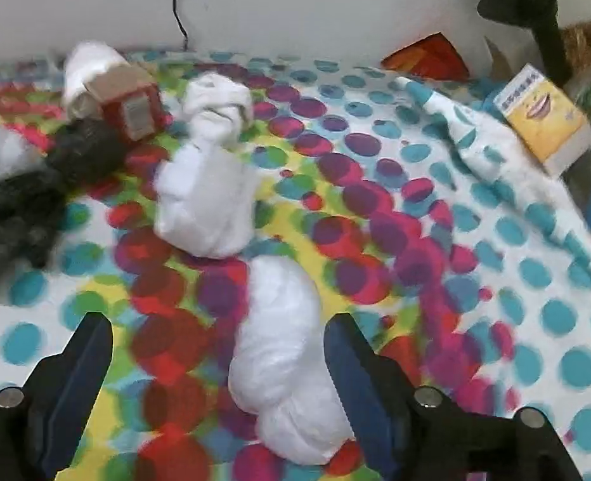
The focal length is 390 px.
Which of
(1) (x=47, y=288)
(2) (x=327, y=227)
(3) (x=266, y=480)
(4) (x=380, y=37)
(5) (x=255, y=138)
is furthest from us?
(4) (x=380, y=37)

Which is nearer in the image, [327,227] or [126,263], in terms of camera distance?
[126,263]

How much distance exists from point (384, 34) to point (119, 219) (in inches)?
11.91

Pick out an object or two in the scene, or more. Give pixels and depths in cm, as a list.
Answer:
- small red box [133,105]: 23.2 cm

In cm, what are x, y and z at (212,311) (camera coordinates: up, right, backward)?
(-3.4, -3.8, -17.9)

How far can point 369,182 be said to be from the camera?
248 millimetres

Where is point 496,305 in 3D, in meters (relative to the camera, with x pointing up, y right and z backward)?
(-0.036, 0.112, -0.194)

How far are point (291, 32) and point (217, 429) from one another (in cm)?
34.5

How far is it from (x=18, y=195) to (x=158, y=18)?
0.253m

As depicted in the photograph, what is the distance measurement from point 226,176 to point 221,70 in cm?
19.6

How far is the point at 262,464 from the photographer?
136mm

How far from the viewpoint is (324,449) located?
12.6 cm

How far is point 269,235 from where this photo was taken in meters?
0.212

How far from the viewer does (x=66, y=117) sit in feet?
0.882

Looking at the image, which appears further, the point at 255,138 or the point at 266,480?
the point at 255,138

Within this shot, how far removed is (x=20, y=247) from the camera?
0.165 meters

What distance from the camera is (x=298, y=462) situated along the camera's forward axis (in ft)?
0.428

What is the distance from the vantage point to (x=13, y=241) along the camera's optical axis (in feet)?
0.543
